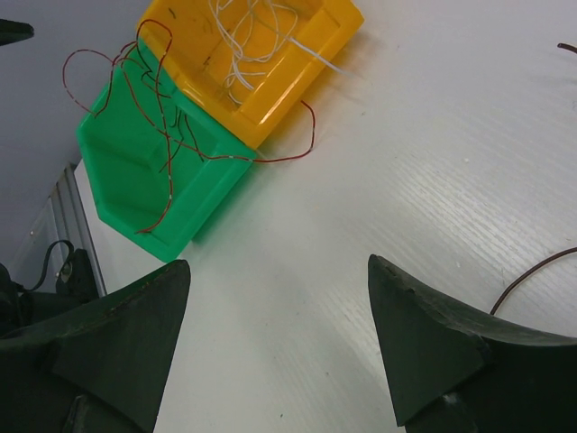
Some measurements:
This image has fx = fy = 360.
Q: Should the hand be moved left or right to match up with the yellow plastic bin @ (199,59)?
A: left
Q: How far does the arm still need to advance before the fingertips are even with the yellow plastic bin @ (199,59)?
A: 284 millimeters
